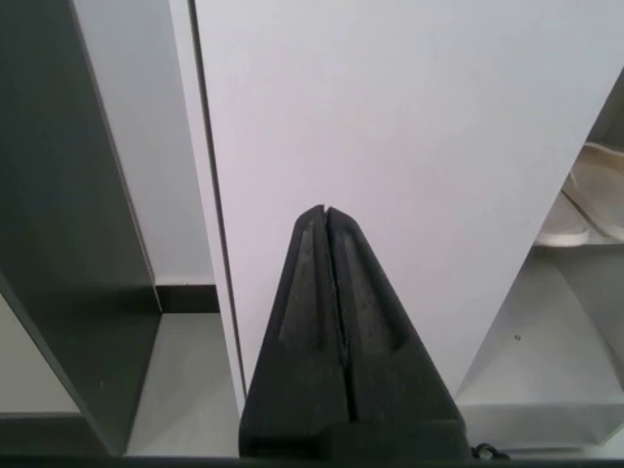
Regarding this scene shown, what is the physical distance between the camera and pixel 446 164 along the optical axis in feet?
0.95

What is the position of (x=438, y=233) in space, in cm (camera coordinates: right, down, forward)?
(9.5, 0.0, 32.9)

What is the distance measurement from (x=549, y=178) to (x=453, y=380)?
0.851 ft

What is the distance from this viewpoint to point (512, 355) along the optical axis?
565 millimetres

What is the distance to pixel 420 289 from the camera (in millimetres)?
370

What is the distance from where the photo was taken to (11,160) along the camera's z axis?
34.5cm

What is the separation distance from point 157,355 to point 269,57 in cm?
60.3

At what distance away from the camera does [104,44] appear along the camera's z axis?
18.49 inches

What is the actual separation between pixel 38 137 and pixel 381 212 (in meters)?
0.32

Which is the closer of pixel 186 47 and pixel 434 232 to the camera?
pixel 186 47

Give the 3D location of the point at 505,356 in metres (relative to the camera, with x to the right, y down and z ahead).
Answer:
(0.248, 0.159, 0.563)

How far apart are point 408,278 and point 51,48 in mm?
398

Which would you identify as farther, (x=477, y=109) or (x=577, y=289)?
(x=577, y=289)

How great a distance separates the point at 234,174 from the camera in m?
0.28

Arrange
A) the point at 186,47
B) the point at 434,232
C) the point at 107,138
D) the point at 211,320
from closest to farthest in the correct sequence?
the point at 186,47 → the point at 434,232 → the point at 107,138 → the point at 211,320

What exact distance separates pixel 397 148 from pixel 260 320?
0.20 metres

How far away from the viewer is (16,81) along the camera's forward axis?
0.35 metres

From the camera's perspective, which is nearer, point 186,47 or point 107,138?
point 186,47

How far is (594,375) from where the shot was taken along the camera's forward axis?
1.800 ft

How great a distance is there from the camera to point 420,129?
27.2cm

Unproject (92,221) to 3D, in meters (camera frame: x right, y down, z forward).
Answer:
(-0.258, -0.014, 0.490)

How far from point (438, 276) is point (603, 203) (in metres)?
0.22

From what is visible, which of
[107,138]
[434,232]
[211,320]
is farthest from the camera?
[211,320]
